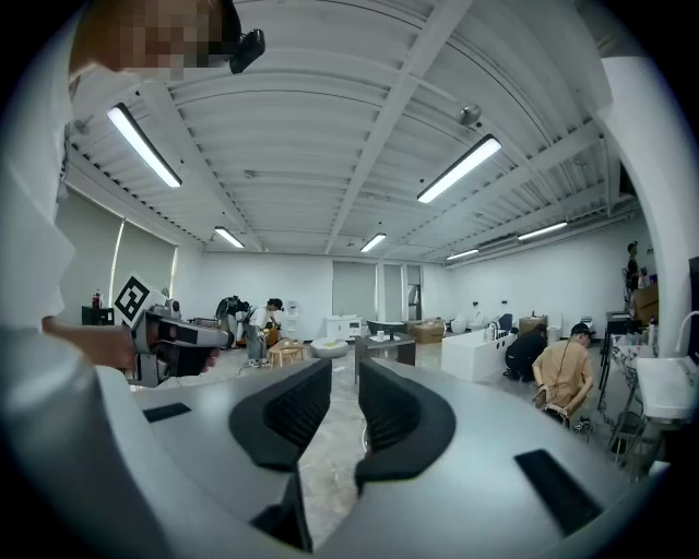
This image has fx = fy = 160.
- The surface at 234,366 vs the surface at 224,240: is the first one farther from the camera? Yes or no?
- no
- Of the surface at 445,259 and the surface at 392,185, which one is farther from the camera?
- The surface at 445,259 is farther.
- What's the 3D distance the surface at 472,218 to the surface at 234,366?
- 5.76m or so.
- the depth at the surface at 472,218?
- Approximately 2.94m.
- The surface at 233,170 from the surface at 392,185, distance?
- Somewhere around 2.20m.
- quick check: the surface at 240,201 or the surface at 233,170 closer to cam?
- The surface at 233,170 is the nearer one.
